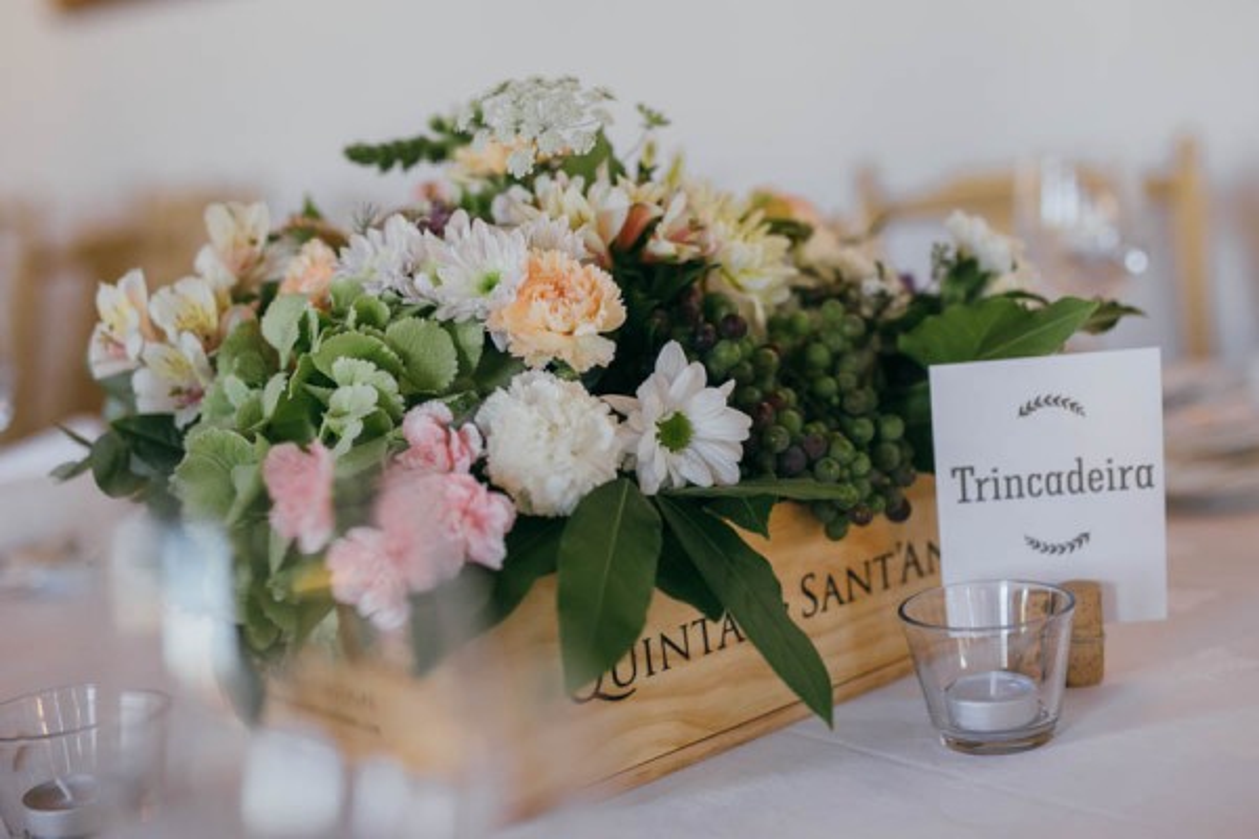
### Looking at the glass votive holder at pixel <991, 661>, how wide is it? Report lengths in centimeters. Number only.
6.8

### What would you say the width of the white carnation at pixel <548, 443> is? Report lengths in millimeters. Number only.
50

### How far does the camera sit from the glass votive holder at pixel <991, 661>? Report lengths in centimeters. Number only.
83.9

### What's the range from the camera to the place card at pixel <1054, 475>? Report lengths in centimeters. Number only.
91.1

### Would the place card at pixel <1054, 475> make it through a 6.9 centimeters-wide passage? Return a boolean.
False

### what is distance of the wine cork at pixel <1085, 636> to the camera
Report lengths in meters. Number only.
0.903

